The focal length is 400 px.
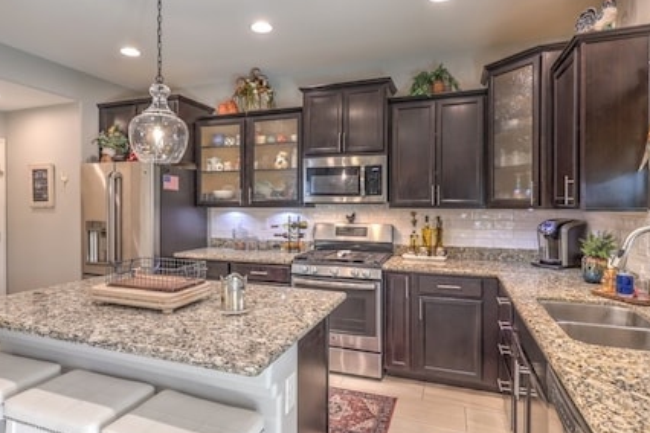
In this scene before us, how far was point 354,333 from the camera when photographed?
3.33 metres

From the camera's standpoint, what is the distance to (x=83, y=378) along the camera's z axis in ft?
5.08

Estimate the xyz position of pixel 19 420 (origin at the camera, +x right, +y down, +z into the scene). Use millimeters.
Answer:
(-1092, 725, 1337)

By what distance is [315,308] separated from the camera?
1.78 metres

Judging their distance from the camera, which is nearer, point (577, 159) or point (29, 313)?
point (29, 313)

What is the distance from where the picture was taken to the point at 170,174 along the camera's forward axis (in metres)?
3.85

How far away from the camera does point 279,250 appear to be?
418cm

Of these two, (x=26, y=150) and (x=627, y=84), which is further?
(x=26, y=150)

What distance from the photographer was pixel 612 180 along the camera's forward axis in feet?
7.57

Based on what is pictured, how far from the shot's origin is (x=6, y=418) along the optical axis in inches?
53.5

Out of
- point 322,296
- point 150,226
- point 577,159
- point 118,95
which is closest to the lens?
point 322,296

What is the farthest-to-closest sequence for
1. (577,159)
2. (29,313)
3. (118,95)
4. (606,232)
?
(118,95) > (606,232) > (577,159) > (29,313)

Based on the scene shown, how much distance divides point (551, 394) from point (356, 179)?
2.51 m

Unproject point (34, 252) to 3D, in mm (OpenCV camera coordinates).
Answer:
(-3227, 397, 4159)

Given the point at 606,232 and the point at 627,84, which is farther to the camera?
the point at 606,232

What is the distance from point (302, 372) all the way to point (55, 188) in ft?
12.3

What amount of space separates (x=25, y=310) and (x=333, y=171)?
2.68m

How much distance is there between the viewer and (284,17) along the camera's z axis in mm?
2901

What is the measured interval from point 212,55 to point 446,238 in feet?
9.00

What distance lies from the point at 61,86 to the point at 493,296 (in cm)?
430

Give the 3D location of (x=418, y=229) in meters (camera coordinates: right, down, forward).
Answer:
(0.87, 0.12, 3.89)

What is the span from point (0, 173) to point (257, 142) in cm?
306

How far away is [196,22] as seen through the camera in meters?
2.90
